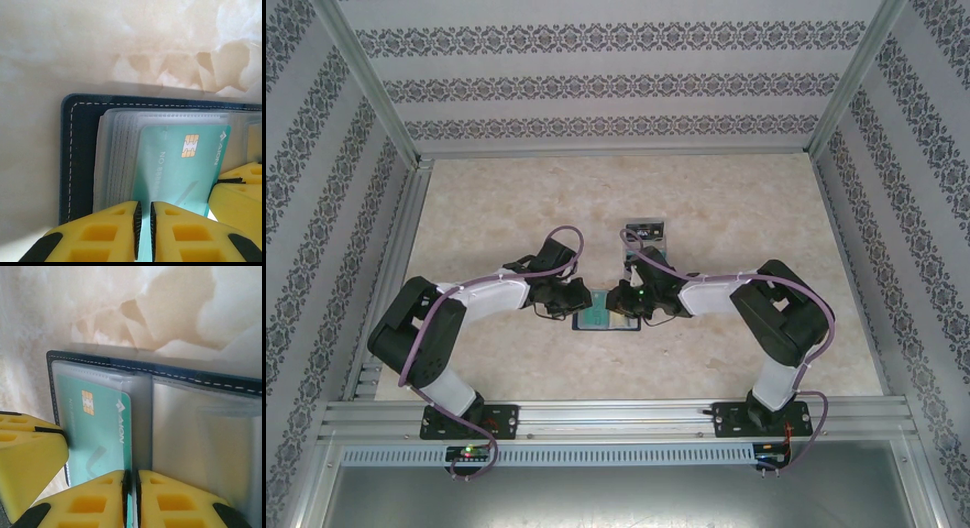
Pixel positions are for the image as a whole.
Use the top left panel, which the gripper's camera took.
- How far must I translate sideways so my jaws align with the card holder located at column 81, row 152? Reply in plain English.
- Taken left-right from the claw, the card holder located at column 81, row 152 is located 24mm left.
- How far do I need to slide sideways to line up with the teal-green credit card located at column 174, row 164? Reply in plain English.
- The lateral shift required before the jaws line up with the teal-green credit card located at column 174, row 164 is 13mm right.
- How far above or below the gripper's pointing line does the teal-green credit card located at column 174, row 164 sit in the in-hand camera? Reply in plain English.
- The up/down move of the end effector in its own frame that lines it up with the teal-green credit card located at column 174, row 164 is 18mm up.
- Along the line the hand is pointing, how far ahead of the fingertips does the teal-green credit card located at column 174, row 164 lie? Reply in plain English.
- The axial distance from the jaws to the teal-green credit card located at column 174, row 164 is 11mm.
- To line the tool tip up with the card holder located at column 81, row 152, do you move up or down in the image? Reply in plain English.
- For the jaws to point directly at the card holder located at column 81, row 152, the camera frame direction is up.
